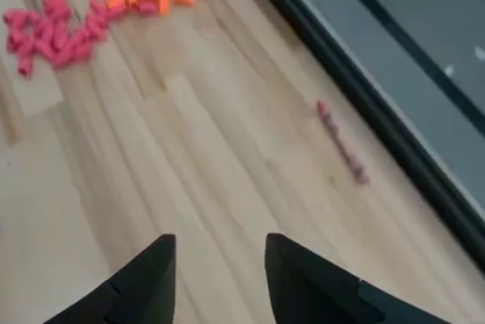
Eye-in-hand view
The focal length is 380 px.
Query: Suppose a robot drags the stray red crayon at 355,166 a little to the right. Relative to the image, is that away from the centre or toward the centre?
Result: Away from the centre.
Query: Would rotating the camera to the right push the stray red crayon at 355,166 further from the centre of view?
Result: No.
